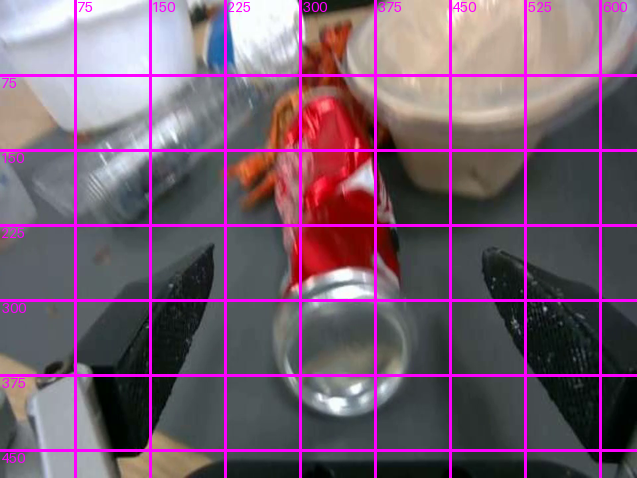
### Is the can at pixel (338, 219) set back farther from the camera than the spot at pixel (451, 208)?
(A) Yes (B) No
B

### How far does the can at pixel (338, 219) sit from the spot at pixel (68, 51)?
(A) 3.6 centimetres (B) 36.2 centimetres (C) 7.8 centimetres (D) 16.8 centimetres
B

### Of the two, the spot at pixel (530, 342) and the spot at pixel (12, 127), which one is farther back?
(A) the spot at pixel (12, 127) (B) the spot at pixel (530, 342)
A

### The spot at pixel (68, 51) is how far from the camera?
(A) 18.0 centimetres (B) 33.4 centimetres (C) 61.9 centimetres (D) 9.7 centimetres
B

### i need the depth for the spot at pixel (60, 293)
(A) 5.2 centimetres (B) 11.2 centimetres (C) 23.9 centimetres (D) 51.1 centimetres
C

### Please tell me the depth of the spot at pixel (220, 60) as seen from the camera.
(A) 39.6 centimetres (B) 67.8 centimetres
A

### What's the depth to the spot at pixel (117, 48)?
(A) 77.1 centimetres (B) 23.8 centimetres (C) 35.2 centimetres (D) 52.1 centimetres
C

